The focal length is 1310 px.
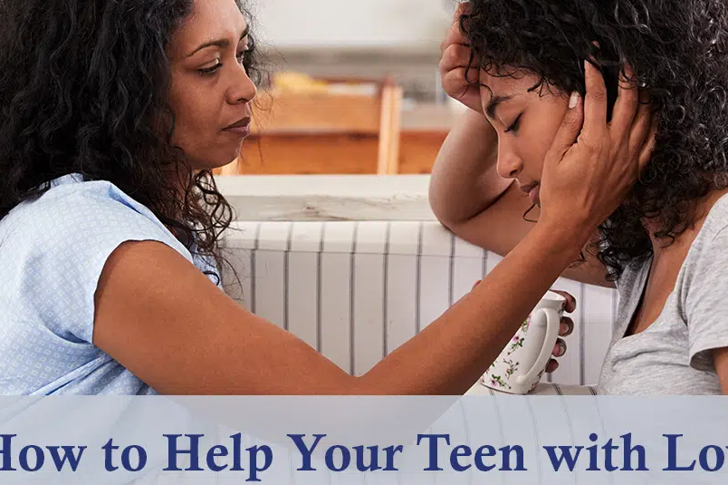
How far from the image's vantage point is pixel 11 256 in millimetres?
1167

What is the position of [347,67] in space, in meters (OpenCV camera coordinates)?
(-0.07, -0.75, 5.56)

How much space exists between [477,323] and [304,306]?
67 cm

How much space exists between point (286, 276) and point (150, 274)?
0.61m

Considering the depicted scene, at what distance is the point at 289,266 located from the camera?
5.70 feet

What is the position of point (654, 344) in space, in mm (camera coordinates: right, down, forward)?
(252, 89, 1135)

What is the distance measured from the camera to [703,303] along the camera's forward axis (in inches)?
40.8

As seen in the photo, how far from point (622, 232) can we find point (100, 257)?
52 cm

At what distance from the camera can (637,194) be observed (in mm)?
1183

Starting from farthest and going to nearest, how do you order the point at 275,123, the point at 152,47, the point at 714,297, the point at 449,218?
the point at 275,123 > the point at 449,218 > the point at 152,47 > the point at 714,297

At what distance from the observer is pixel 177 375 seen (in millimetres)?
1120

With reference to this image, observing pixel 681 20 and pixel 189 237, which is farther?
pixel 189 237

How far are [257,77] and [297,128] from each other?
1215 mm

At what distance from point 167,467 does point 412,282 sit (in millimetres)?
499

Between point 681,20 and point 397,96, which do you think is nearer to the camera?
point 681,20

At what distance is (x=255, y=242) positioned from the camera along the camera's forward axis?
5.71ft

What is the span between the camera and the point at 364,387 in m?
1.11

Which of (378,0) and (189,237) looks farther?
(378,0)

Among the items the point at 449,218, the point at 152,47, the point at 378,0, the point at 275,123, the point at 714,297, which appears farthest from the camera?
the point at 378,0

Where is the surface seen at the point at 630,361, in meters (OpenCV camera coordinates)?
(0.24, 0.11, 1.17)

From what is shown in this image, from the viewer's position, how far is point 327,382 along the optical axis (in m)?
1.10

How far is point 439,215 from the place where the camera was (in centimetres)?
167

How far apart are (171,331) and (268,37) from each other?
4.55m
